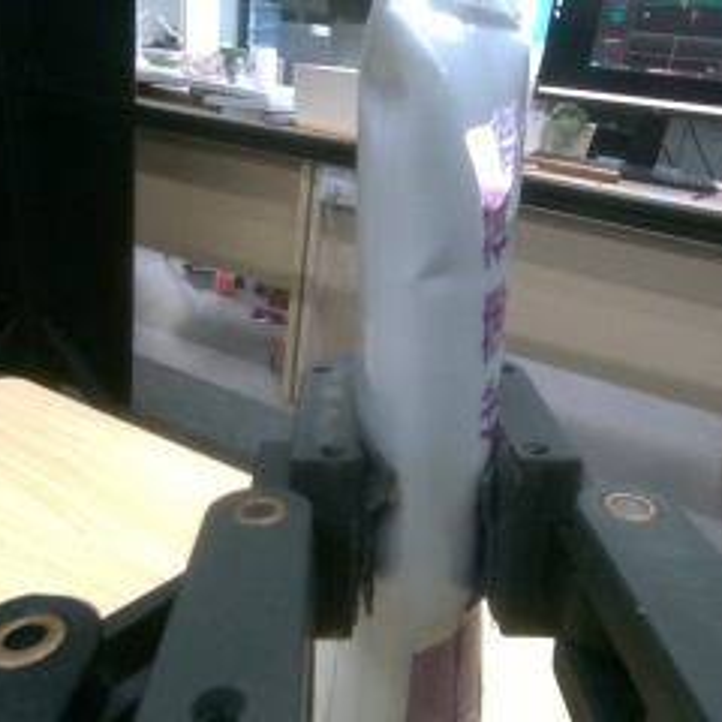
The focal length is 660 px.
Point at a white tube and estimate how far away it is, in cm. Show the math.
Location: (440, 302)
Opposite edges: (359, 324), (503, 324)
Size in pixels = 503 - 359 = 144 px
Physical size ≈ 1.7 cm
Depth = focal length × physical size / size in pixels = 660 × 1.7 / 144 = 7.8 cm
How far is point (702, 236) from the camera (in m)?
0.860
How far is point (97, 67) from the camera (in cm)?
118.5
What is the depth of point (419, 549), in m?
0.082
